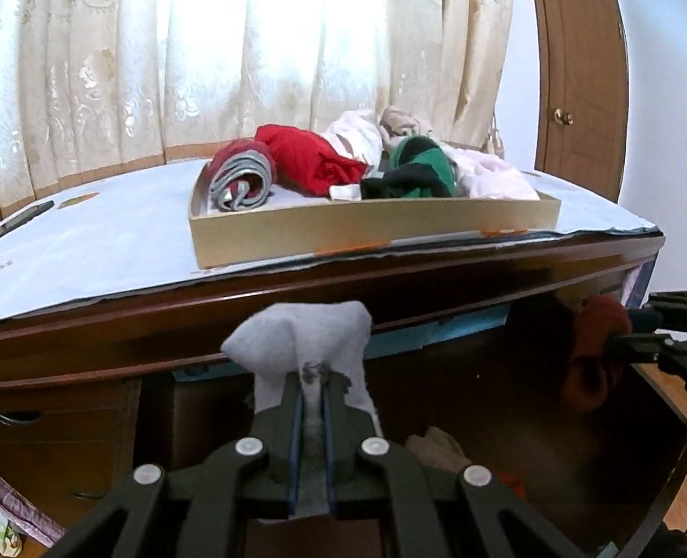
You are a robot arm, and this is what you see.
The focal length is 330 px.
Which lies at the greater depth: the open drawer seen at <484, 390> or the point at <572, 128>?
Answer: The point at <572, 128>
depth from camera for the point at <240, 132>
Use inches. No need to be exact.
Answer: About 25 in
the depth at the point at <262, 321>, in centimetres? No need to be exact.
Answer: About 12 cm
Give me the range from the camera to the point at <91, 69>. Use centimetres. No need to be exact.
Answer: About 41 cm
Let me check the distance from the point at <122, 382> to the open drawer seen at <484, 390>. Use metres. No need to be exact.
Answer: About 0.32 m
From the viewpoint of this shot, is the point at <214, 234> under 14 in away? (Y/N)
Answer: Y
